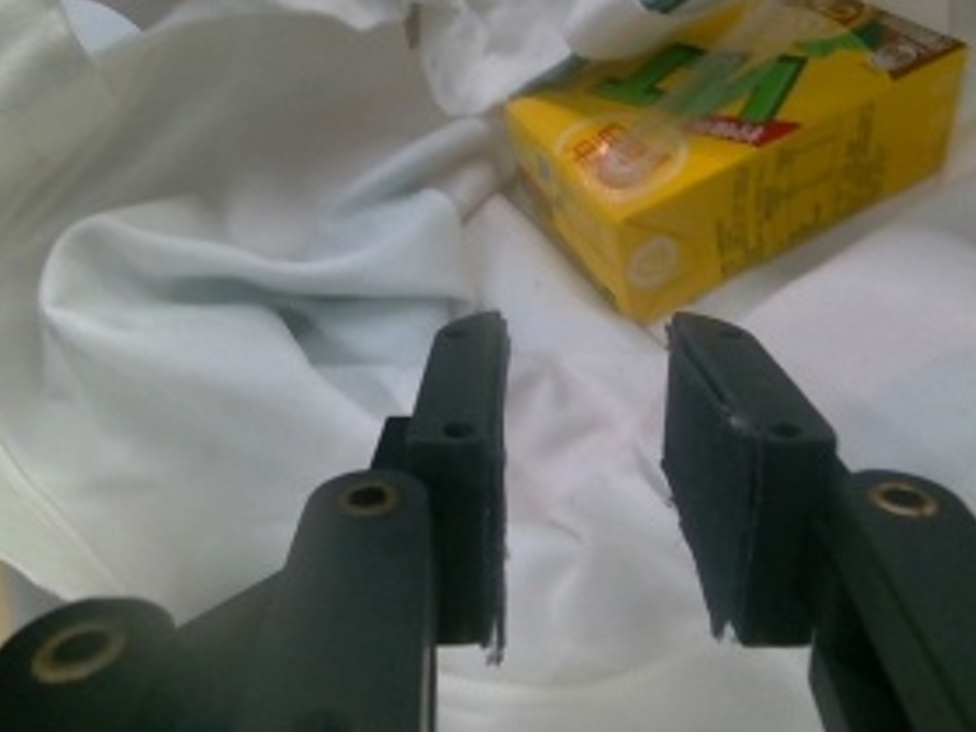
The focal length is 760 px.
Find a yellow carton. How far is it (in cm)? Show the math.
Location: (816, 113)
Edge pixels: (542, 231), (936, 33)
Span in pixels = sqrt((936 - 542)**2 + (231 - 33)**2) = 441 px
Actual span ~ 11.5 cm
Distance from the camera = focal length * actual span / span in pixels = 760 * 11.5 / 441 = 19.8 cm
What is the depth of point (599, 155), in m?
0.192
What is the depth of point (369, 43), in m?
0.219
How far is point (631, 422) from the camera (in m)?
0.175
